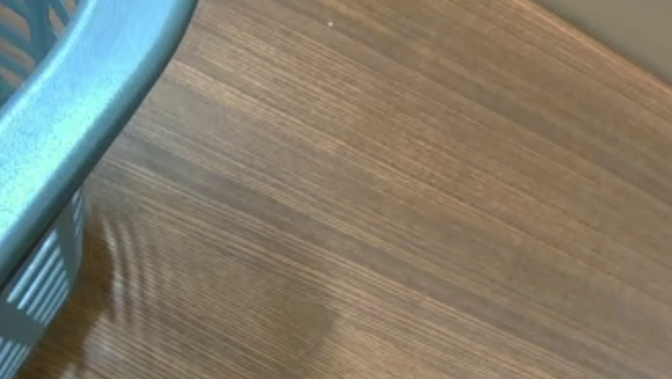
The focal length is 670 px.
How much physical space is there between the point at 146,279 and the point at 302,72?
0.535 ft

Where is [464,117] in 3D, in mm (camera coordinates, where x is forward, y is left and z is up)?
(452, -88, 49)

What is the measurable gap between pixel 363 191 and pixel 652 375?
22.3cm

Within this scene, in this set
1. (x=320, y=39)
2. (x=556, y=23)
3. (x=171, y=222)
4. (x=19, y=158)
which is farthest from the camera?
(x=556, y=23)

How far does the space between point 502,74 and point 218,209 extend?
223mm

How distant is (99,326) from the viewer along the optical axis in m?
0.360

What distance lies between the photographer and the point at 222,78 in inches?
16.56

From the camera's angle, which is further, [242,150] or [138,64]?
[242,150]

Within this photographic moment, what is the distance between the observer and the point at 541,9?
49.6 centimetres

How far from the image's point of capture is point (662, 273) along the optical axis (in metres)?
0.449

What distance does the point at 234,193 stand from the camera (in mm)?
399

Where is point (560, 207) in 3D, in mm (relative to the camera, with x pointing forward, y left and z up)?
(447, -152, -12)

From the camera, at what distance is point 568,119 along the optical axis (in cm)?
47.1

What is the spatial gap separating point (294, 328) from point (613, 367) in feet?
0.680

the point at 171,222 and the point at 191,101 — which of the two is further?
the point at 191,101

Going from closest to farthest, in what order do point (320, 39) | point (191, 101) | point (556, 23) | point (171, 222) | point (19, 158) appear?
point (19, 158), point (171, 222), point (191, 101), point (320, 39), point (556, 23)

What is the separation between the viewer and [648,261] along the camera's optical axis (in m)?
0.449

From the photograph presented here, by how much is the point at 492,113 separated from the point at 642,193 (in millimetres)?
123

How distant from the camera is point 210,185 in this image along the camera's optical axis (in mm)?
398

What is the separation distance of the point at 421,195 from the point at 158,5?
32.9 cm

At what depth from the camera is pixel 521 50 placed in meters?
0.480

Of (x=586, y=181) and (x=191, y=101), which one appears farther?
(x=586, y=181)

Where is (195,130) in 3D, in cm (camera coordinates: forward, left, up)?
(40.7, 8.5, 3.6)
